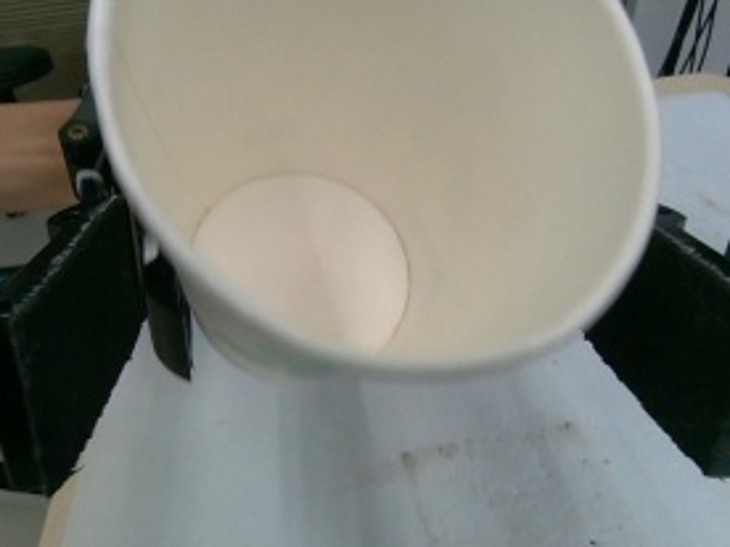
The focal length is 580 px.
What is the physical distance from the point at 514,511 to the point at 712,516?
0.068 metres

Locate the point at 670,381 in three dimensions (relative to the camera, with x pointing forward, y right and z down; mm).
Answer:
(81, 40, 14)

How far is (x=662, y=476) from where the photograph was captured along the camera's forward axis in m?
0.232

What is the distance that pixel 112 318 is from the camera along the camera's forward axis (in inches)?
3.34

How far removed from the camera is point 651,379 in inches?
3.31

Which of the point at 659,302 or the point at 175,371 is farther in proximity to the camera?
the point at 175,371

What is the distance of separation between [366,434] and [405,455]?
0.065 feet

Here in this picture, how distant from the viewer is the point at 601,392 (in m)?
0.266

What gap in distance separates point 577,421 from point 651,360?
0.185 m

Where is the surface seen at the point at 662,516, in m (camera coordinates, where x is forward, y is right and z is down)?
(0.220, 0.106, 0.088)

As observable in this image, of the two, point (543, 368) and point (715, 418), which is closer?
point (715, 418)

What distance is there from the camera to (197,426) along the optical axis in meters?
0.258

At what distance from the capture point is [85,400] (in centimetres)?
7.7

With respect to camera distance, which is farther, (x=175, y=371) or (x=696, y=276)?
(x=175, y=371)

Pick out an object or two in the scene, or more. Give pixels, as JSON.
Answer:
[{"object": "cup", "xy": [347, 141]}]

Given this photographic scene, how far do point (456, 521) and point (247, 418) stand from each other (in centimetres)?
10.0

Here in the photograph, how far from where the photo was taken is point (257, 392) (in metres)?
0.274

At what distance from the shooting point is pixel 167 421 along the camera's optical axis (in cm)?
26.2
